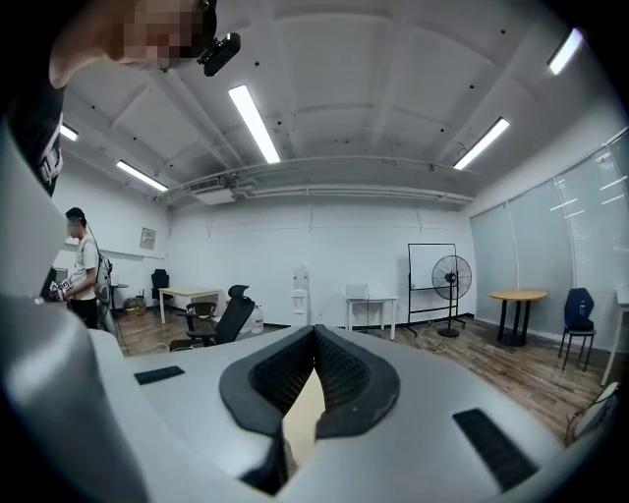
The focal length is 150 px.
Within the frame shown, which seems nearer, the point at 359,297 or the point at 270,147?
the point at 270,147

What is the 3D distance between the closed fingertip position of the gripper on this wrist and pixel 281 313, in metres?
2.993

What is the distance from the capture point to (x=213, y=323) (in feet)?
6.811

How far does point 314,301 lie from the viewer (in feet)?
9.118

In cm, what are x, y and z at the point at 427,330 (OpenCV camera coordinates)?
(209.0, 147.3, 222.9)

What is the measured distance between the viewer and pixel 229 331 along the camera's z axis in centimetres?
120.7

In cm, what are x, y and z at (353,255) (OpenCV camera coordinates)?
(72.8, 6.6, 285.9)

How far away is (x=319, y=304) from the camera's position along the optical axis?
2.764m

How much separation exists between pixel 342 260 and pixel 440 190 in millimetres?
2856

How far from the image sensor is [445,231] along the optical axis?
9.104ft

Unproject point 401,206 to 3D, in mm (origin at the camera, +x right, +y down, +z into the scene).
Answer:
(1885, -1013, 2948)

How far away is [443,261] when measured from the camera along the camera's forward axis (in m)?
2.224

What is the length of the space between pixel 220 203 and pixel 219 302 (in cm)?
237.9

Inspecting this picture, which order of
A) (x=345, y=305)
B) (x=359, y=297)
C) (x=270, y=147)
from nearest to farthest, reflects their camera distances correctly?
(x=270, y=147)
(x=359, y=297)
(x=345, y=305)

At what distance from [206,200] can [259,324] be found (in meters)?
2.976

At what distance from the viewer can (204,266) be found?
10.006 ft

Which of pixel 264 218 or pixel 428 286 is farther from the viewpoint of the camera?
pixel 264 218

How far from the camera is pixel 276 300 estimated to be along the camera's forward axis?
2.826 meters

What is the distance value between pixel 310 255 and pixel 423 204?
284.3cm

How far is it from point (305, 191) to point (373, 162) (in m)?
1.602

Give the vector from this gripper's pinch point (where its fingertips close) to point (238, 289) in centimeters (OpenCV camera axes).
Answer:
(-80.3, 33.0, 131.6)

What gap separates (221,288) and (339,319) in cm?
261.5

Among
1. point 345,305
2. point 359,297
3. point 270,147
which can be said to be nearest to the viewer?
point 270,147

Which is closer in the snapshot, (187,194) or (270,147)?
(270,147)

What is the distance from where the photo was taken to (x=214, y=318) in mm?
2142

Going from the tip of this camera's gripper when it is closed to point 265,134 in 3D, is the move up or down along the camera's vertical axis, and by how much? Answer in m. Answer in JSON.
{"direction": "up", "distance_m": 1.456}

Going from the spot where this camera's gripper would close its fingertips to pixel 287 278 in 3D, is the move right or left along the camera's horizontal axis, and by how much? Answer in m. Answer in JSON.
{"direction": "left", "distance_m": 0.558}
